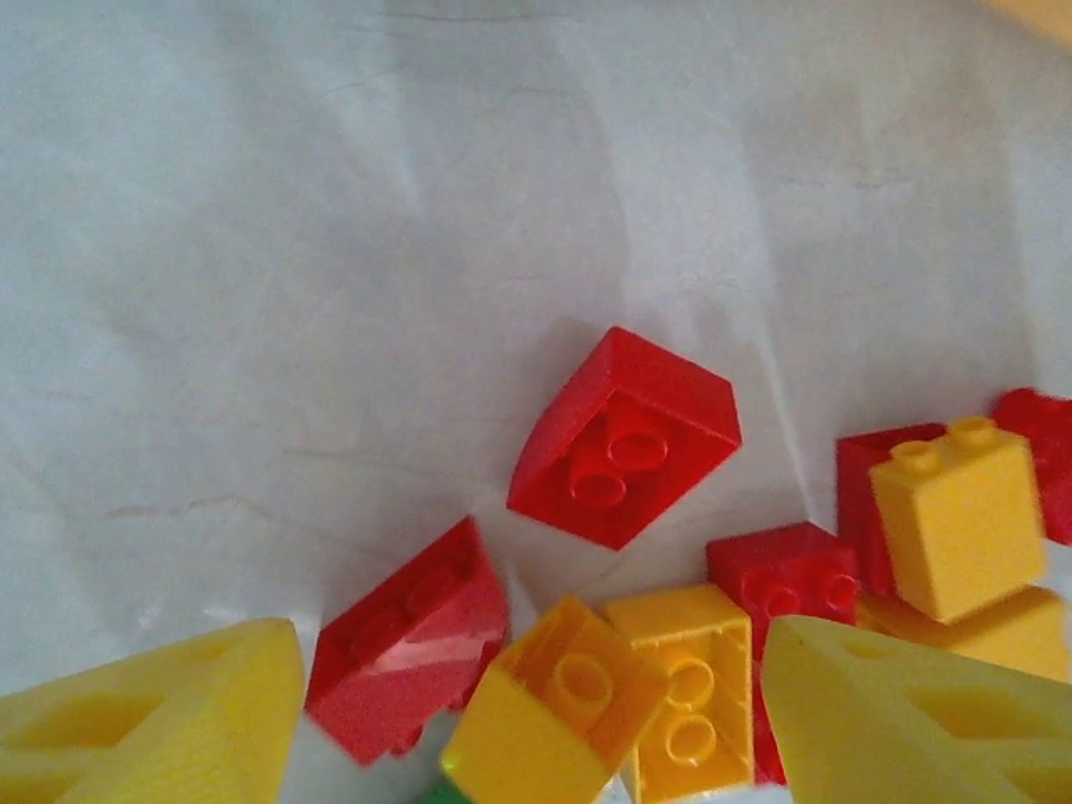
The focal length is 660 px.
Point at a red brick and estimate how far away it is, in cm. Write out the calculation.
Position in the image: (623, 436)
Edges: (546, 409), (696, 483)
Apparent size = √((696 − 546)² + (483 − 409)²) = 167 px
Physical size ≈ 3.8 cm
Depth = focal length × physical size / apparent size = 660 × 3.8 / 167 = 15.0 cm
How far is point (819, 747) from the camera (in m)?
0.077
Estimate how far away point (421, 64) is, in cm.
14.1
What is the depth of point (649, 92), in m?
0.151
